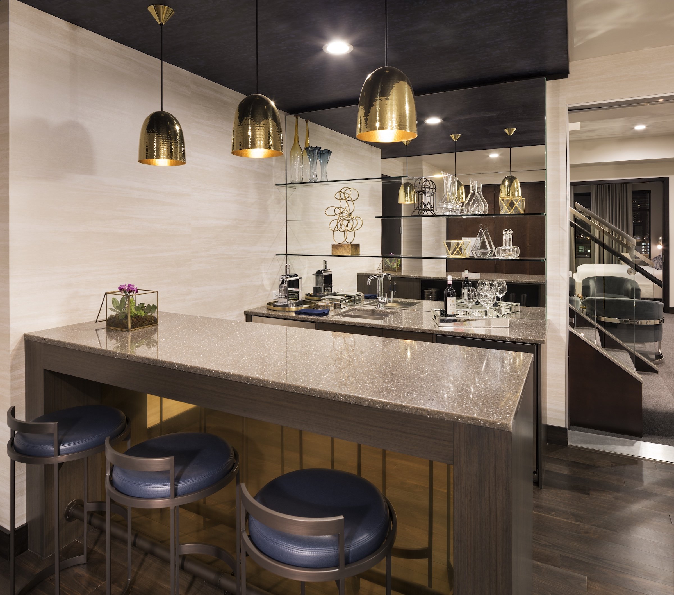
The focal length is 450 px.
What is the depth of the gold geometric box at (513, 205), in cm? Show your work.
Endpoints: (499, 205), (524, 205)
Real size ~ 16.2 cm
Size in pixels = 524 - 499 = 25 px
Depth = focal length * real size / size in pixels = 450 * 16.2 / 25 = 291.6 cm
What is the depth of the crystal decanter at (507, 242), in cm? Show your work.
Endpoints: (507, 229), (507, 258)
Real size ~ 19.5 cm
Size in pixels = 258 - 229 = 29 px
Depth = focal length * real size / size in pixels = 450 * 19.5 / 29 = 302.6 cm
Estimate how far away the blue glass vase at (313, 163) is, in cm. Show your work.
Endpoints: (312, 146), (311, 181)
Real size ~ 27.7 cm
Size in pixels = sqrt((312 - 311)**2 + (181 - 146)**2) = 35 px
Depth = focal length * real size / size in pixels = 450 * 27.7 / 35 = 356.1 cm
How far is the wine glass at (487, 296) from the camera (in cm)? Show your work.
Endpoints: (484, 280), (488, 309)
Real size ~ 19.9 cm
Size in pixels = sqrt((488 - 484)**2 + (309 - 280)**2) = 29 px
Depth = focal length * real size / size in pixels = 450 * 19.9 / 29 = 308.8 cm
